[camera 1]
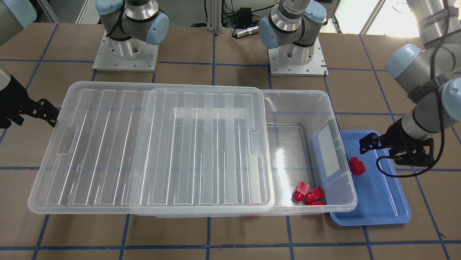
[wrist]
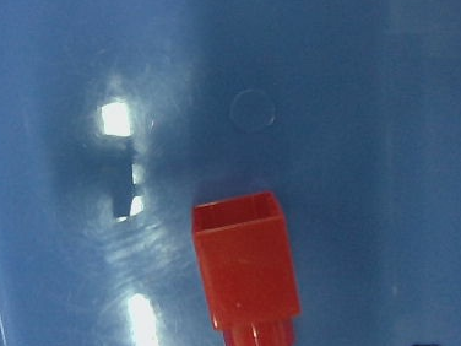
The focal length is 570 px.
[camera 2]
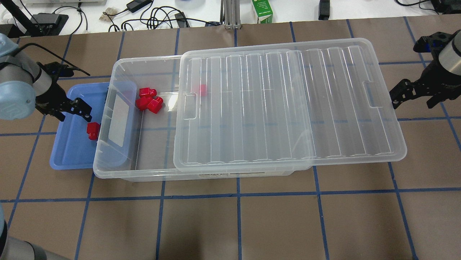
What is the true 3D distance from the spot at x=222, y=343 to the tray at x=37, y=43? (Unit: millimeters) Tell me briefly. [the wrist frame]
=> About 134 mm.
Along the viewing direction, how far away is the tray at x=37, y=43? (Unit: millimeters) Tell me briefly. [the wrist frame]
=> 193 mm, roughly.
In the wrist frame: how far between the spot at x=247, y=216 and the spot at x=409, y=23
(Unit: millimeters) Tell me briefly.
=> 88 mm
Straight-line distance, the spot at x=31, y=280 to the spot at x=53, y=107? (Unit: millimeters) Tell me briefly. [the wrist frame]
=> Estimated: 68 mm.
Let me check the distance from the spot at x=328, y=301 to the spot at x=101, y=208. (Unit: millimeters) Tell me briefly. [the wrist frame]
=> About 94 mm apart.
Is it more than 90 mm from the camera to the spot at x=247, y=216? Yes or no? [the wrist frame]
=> yes
